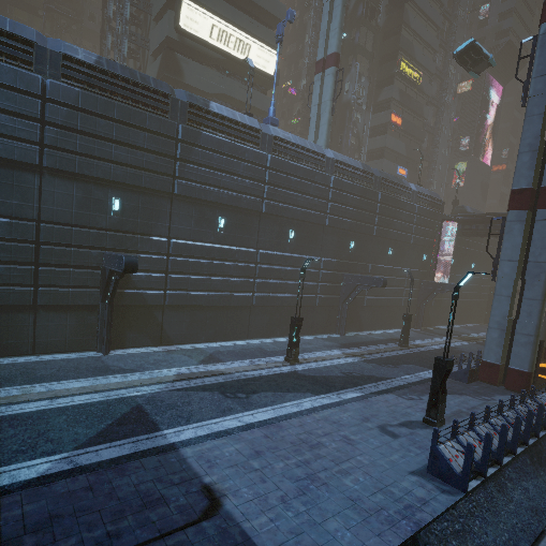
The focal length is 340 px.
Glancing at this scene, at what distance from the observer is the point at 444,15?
53386mm

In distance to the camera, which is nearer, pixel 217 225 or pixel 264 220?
pixel 217 225

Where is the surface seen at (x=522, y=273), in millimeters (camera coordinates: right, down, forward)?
(12670, 65, 18500)

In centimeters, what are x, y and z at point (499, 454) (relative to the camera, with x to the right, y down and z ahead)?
(664, 538, 1032)

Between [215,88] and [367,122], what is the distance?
78.2ft

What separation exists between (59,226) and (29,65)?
662cm

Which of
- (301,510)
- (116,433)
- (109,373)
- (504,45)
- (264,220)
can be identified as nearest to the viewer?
(301,510)

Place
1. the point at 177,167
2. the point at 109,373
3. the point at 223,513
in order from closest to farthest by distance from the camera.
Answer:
the point at 223,513
the point at 109,373
the point at 177,167

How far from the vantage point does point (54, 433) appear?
28.9 ft

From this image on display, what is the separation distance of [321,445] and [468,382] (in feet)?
39.7

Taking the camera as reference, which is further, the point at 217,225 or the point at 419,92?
the point at 419,92

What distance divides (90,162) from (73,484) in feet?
44.0

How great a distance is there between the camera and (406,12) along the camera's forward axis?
149ft

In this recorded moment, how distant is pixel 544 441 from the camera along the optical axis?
12944 millimetres

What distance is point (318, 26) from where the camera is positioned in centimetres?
4594

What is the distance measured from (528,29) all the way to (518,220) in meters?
70.0

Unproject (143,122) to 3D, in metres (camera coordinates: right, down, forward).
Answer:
(-6.40, -7.30, 16.82)

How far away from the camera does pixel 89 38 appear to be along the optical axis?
48594 mm

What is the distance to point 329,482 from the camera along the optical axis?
8415mm

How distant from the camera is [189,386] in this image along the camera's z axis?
13326 mm

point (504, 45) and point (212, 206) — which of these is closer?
point (212, 206)

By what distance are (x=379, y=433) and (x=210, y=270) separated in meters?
12.5

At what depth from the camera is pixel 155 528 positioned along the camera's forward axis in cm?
619
